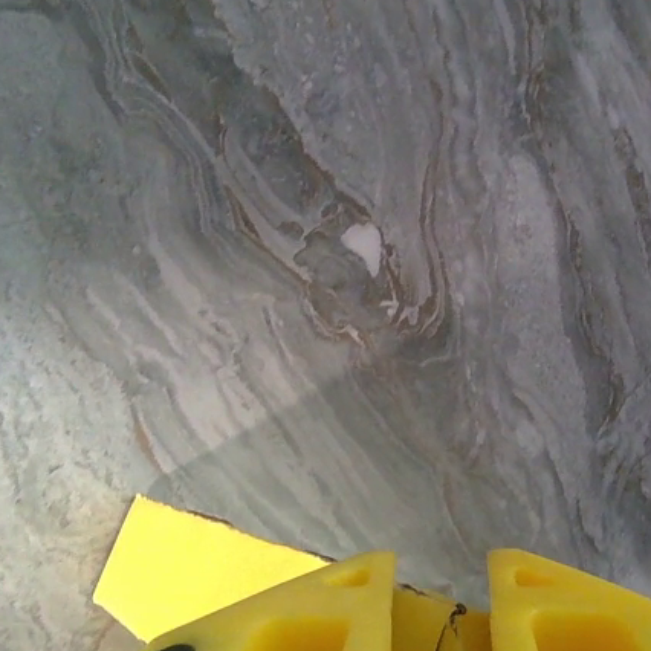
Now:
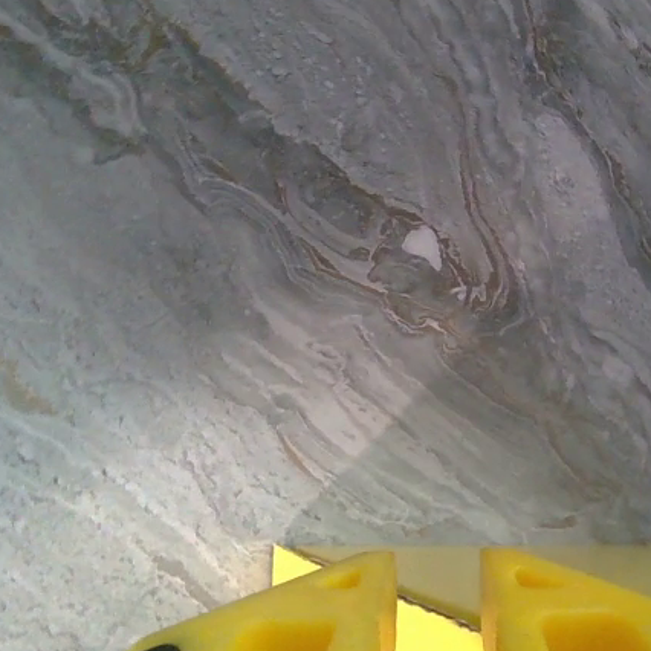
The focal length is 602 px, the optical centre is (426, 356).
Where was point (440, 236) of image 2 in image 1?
[385, 240]
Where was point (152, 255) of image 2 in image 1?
[31, 143]
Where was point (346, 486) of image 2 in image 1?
[199, 493]
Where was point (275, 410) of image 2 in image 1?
[137, 377]
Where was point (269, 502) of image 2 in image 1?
[94, 489]
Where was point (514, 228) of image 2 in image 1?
[463, 258]
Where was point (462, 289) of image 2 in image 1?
[393, 305]
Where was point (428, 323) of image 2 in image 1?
[347, 330]
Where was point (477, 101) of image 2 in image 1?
[459, 118]
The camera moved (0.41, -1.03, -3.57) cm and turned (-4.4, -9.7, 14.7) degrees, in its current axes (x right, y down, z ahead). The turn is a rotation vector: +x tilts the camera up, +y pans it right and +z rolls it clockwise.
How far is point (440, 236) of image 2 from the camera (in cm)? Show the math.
Same point in image 1: (385, 240)
Lens distortion: small
With the camera's turn undone = (385, 240) rotated by (4.4, 9.7, -14.7) degrees = (452, 193)
Shift in y = 193 - 236 = -43 px
Pixels from centre = 193 - 356 = -163 px
Depth = (focal length * move down - pixels from centre * move ahead) / shift = (602 * (-1.03) - (-163) * (-3.57)) / (-43) = (-620.06 - 581.91) / (-43) = -1201.97 / (-43) = 28.0 cm
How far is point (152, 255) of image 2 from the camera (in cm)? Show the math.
Same point in image 1: (31, 143)
Lens distortion: small
With the camera's turn undone = (31, 143) rotated by (4.4, 9.7, -14.7) degrees = (114, 202)
Shift in y = 202 - 255 = -53 px
Pixels from centre = 202 - 356 = -154 px
Depth = (focal length * move down - pixels from centre * move ahead) / shift = (602 * (-1.03) - (-154) * (-3.57)) / (-53) = (-620.06 - 549.78) / (-53) = -1169.84 / (-53) = 22.1 cm
